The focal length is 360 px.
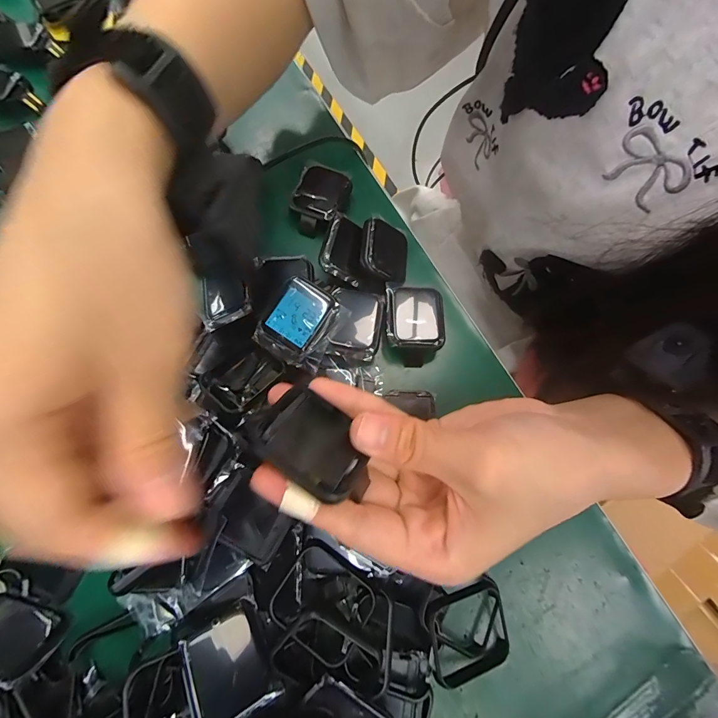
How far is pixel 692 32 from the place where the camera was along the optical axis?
0.142 meters

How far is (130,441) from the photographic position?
0.360 feet

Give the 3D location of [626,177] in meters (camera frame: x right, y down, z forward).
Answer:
(0.131, -0.089, 0.177)

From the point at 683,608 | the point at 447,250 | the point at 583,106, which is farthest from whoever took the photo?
the point at 683,608

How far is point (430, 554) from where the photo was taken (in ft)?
0.444

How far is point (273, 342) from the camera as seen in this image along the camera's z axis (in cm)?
21.0

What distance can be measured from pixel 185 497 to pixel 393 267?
0.179m

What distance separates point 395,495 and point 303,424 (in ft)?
0.164

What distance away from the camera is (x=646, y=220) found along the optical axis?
176 millimetres

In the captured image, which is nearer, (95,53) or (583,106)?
(95,53)

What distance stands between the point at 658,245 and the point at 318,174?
209 millimetres

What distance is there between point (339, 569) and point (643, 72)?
0.262m

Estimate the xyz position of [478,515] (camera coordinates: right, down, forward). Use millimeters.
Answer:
(44, 57, 132)

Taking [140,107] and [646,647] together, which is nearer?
[140,107]

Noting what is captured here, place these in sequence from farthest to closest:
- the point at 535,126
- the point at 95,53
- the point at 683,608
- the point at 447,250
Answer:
1. the point at 683,608
2. the point at 447,250
3. the point at 535,126
4. the point at 95,53

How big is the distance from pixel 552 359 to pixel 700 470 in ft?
0.392

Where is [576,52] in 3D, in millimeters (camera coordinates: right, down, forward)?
(98, -138, 163)

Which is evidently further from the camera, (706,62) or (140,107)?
(706,62)

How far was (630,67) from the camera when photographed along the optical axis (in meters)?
0.155

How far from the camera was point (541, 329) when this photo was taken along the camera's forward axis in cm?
28.2

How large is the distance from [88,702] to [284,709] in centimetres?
8.8

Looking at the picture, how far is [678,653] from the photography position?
189 millimetres

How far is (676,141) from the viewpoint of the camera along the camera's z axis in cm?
16.0
